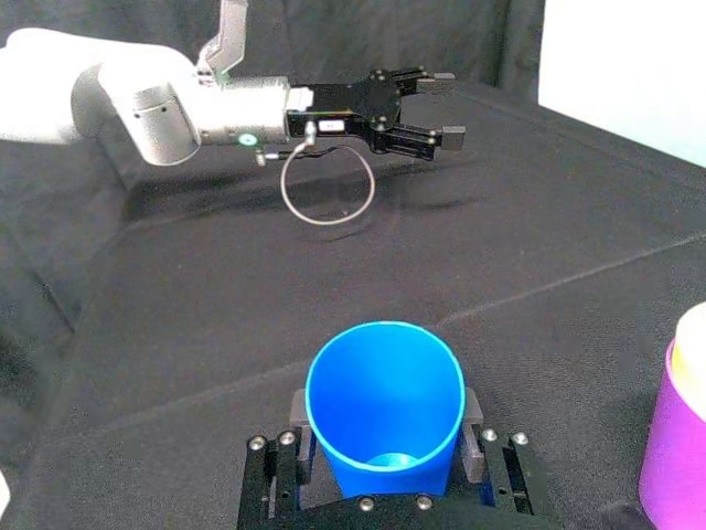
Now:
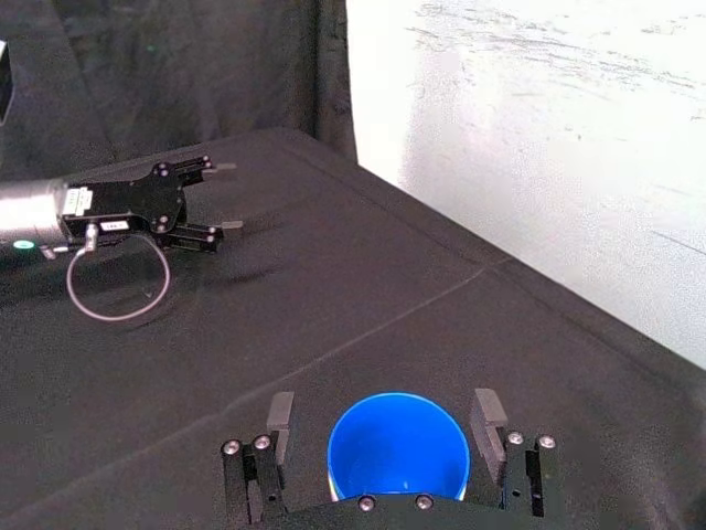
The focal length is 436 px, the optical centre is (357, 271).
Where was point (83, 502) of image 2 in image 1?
[300, 383]
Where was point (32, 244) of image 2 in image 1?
[255, 140]
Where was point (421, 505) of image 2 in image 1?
on the gripper
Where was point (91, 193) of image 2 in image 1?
[311, 93]
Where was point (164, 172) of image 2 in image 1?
[381, 77]
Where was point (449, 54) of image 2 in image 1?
out of view
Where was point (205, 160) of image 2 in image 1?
[421, 70]
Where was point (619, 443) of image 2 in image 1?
out of view
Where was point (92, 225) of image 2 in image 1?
[311, 123]
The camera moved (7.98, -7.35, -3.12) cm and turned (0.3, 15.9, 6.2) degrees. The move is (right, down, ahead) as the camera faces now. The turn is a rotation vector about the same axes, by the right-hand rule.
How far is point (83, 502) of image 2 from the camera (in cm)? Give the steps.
In image 1: (300, 383)
Lens distortion: small
Corrected for the turn = (300, 383) rotated by (-0.3, -15.9, -6.2) degrees = (183, 407)
Parallax in x = 183 − 83 = 100 px
Pixels from centre = 183 − 357 = -174 px
Depth = (focal length × move right − pixels from centre × move ahead) ÷ parallax = (436 × 7.98 − (-174) × (-3.12)) ÷ 100 = (3479.28 − 542.88) ÷ 100 = 2936.4 ÷ 100 = 29.4 cm
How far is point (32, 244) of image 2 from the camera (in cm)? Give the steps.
In image 1: (255, 140)
Lens distortion: small
Corrected for the turn = (255, 140) rotated by (-0.3, -15.9, -6.2) degrees = (99, 147)
Parallax in y = 147 − 244 = -97 px
Pixels from centre = 147 − 271 = -124 px
Depth = (focal length × move down − pixels from centre × move ahead) ÷ parallax = (436 × (-7.35) − (-124) × (-3.12)) ÷ (-97) = (-3204.6 − 386.88) ÷ (-97) = -3591.48 ÷ (-97) = 37.0 cm
